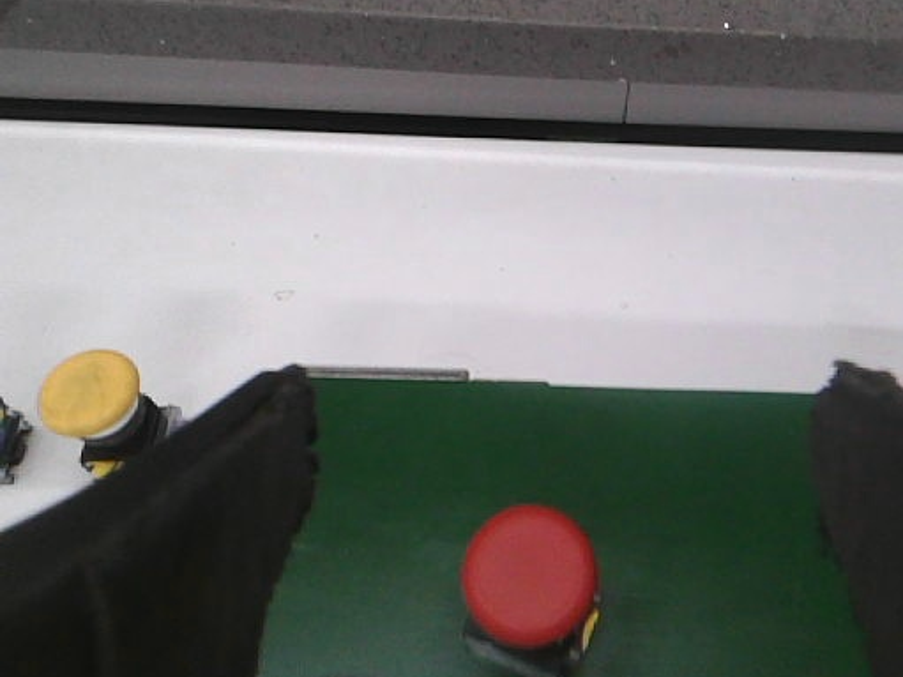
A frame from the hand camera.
<question>Please check if the red button's width goes beyond 2 centimetres. Answer yes or no.</question>
<answer>yes</answer>
<question>What's the camera's distance to the red button? Roughly is fine.</question>
<answer>25 centimetres</answer>
